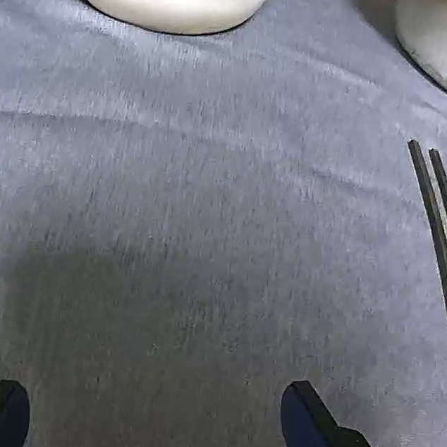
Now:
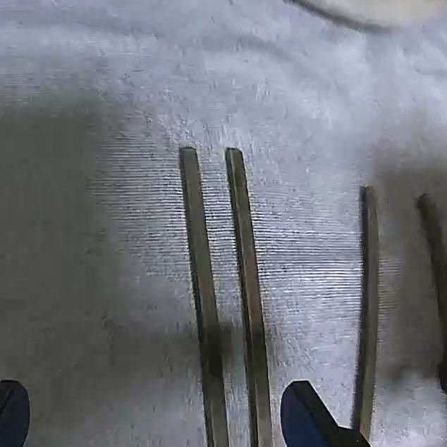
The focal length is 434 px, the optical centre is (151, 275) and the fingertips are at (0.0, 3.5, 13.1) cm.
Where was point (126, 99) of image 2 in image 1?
[376, 110]
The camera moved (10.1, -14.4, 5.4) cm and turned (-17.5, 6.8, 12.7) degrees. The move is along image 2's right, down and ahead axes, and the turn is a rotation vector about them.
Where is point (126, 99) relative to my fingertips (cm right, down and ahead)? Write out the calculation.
Same point in image 1: (376, 110)
Lens distortion: too large to triangulate
Depth by eye ≈ 16.6 cm
Right of the camera ≈ -1.0 cm
Down from the camera ≈ -7.1 cm
From the fingertips = (right, down, depth) − fingertips = (-1.0, -7.1, 16.6) − (0.0, 3.5, 13.1) = (-1.0, -10.6, 3.5) cm
Between the fingers? no
